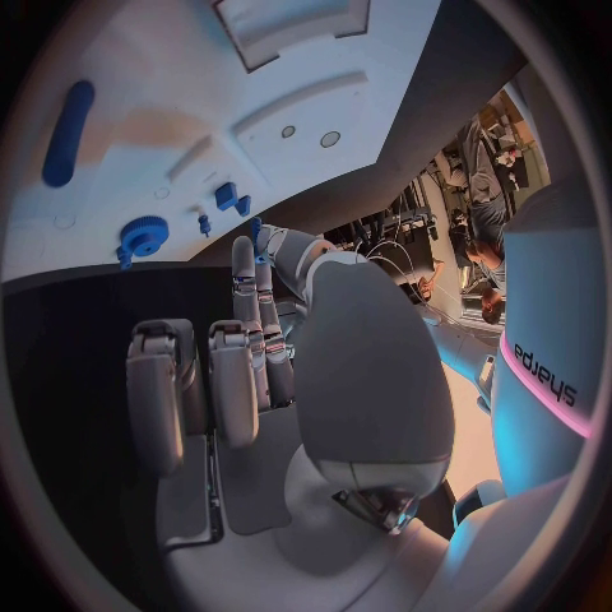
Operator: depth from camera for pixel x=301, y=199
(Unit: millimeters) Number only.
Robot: 294
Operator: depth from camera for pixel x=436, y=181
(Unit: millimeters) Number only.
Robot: 1987
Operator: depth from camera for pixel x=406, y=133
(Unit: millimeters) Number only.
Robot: 165
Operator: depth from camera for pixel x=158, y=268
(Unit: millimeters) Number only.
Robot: 298
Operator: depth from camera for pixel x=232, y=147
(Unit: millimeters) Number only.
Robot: 117
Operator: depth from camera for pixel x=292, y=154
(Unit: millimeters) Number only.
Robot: 156
